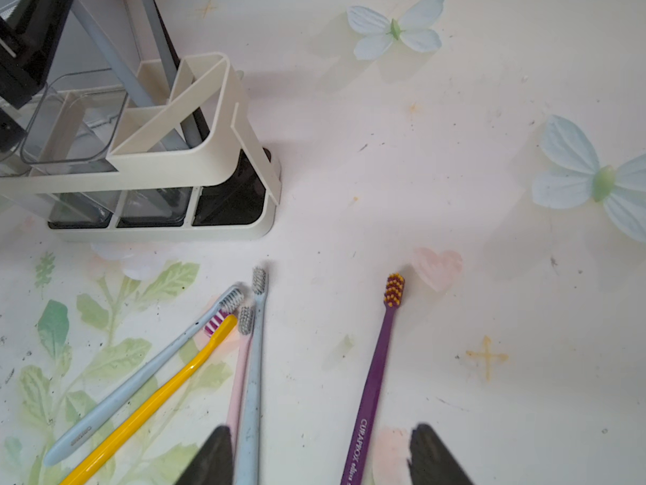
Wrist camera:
What is the depth value of the white toothbrush holder near (172, 166)?

22.9 centimetres

What is the depth value of the purple toothbrush near (372, 389)?

24.9 centimetres

What is the depth value of pixel (573, 226)?

27.0 centimetres

What is the depth value of pixel (206, 394)?

27.6 centimetres

